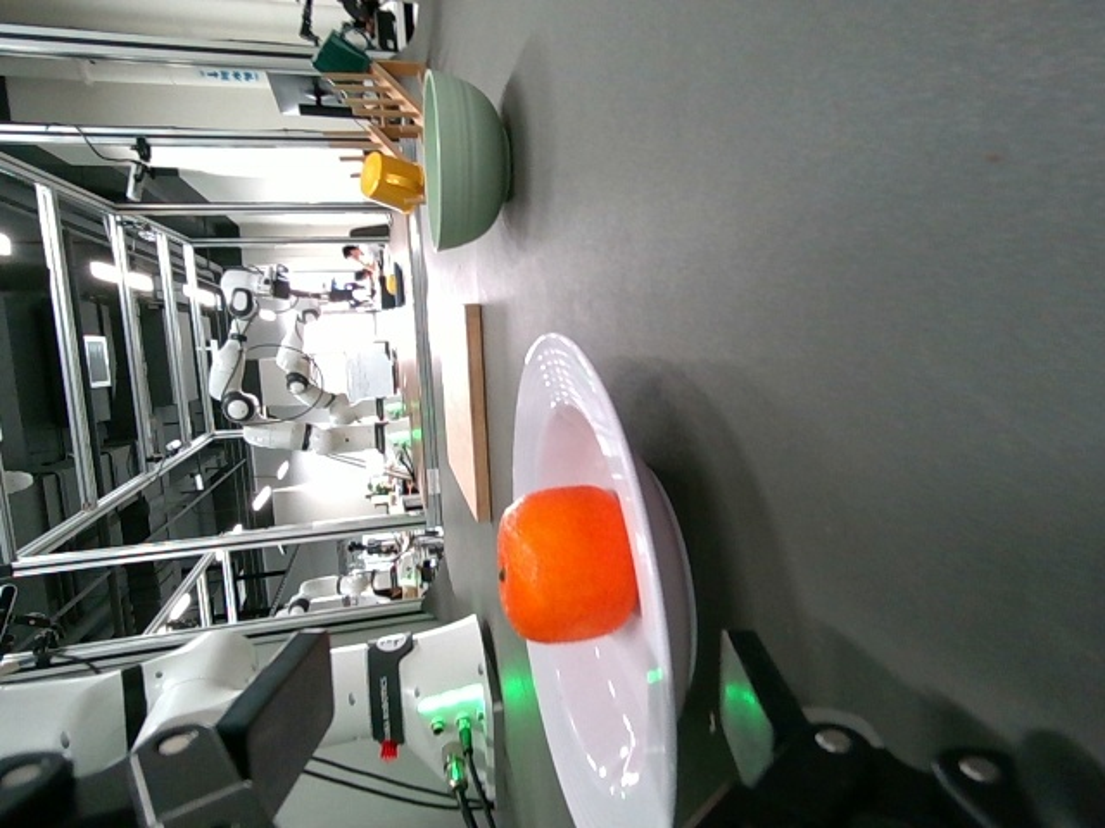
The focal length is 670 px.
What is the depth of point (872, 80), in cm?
14.0
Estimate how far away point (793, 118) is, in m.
0.17
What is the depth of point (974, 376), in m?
0.12
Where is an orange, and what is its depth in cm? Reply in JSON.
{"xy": [565, 556], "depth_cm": 26.3}
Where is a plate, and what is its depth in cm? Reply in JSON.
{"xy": [612, 690], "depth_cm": 30.3}
